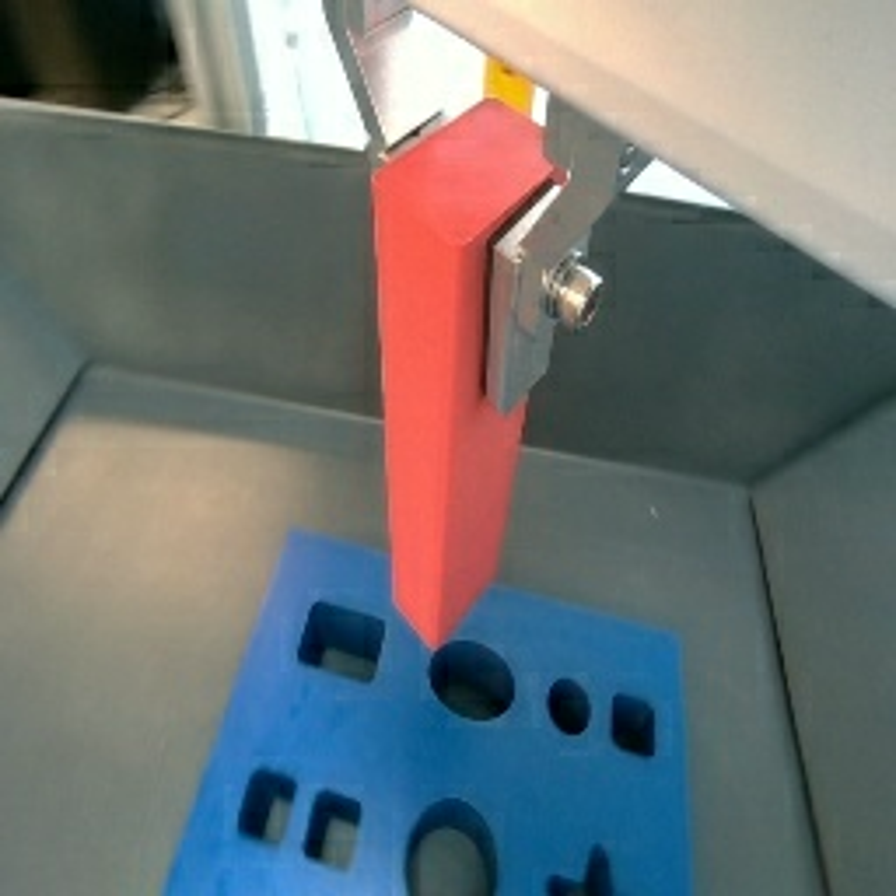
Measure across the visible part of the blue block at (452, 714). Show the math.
Physical span ≈ 23.0 cm
Opposite edges: (225, 714), (680, 714)
Apparent span = 680 - 225 = 455 px
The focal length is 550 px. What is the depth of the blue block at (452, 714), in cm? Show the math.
Distance = focal length * physical span / apparent span = 550 * 23.0 / 455 = 27.8 cm
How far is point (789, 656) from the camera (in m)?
0.338
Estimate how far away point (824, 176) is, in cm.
6.2
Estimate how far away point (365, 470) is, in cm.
40.6
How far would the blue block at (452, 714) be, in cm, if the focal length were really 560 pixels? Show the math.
Distance = focal length * physical span / apparent span = 560 * 23.0 / 455 = 28.3 cm
